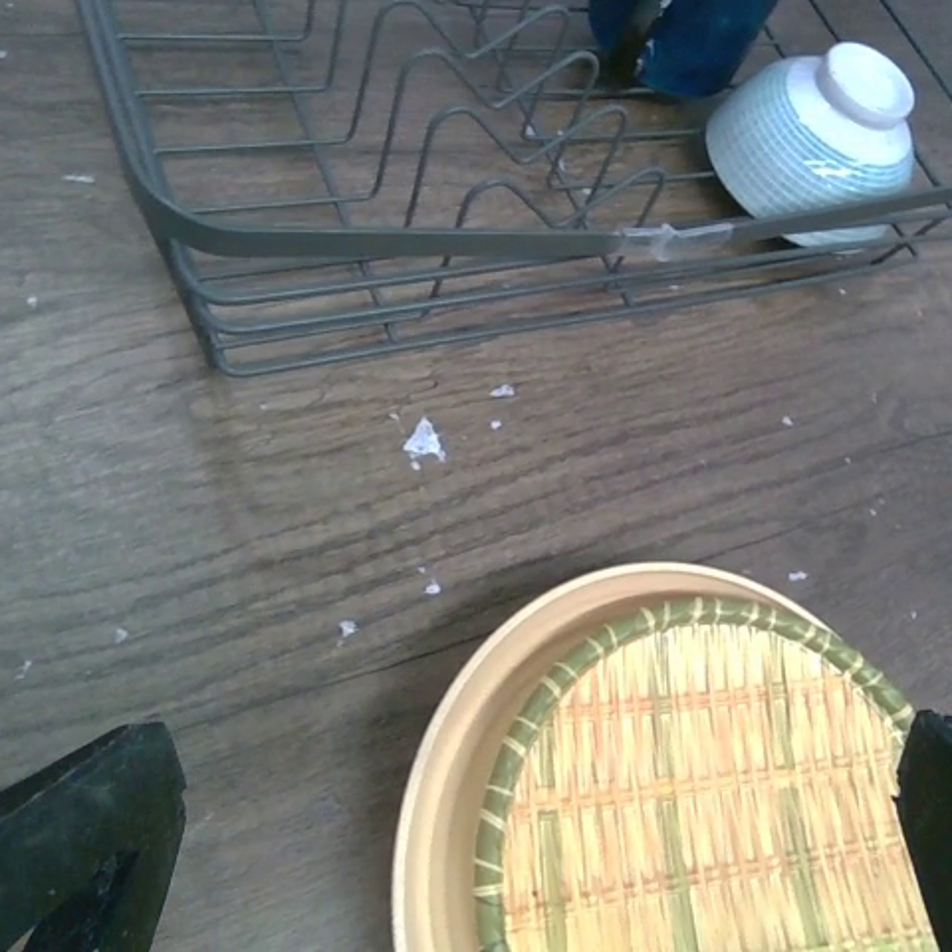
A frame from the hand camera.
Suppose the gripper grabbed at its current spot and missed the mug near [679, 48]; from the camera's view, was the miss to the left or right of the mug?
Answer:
Left.
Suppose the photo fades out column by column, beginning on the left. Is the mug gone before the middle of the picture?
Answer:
No.
